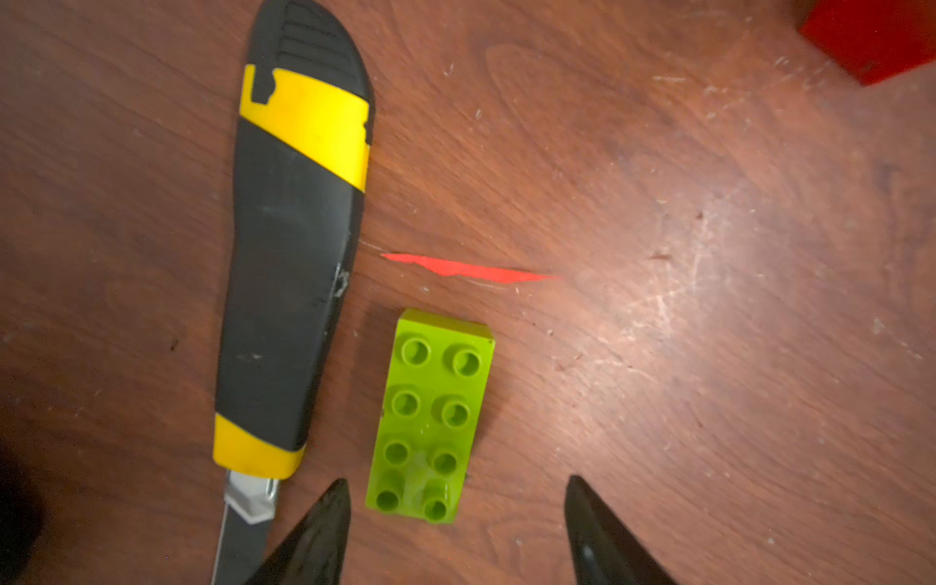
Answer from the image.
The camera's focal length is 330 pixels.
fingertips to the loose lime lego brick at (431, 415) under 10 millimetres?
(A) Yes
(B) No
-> (B) No
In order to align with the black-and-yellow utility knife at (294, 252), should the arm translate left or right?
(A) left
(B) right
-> (A) left
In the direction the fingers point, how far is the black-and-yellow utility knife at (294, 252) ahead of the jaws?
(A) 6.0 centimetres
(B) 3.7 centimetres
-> (B) 3.7 centimetres
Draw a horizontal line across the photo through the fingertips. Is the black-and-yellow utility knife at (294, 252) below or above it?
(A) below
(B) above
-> (B) above
